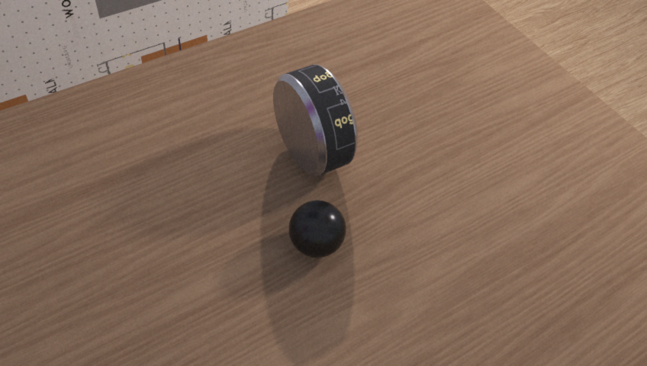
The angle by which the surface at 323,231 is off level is 39 deg.
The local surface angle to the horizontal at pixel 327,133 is 55 deg.
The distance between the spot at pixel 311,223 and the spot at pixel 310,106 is 3.4 inches.
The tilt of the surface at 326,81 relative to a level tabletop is 3 deg.
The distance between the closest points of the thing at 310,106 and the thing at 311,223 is 1.1 inches.
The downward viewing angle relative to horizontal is 52 deg.
